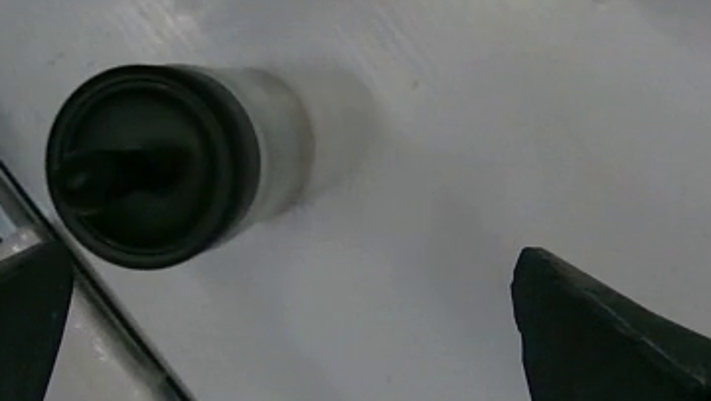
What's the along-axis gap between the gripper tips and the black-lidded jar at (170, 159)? roughly 5.9 cm
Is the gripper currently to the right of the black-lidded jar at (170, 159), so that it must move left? yes
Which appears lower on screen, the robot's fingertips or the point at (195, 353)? the point at (195, 353)
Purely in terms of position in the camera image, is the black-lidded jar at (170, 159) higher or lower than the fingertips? higher
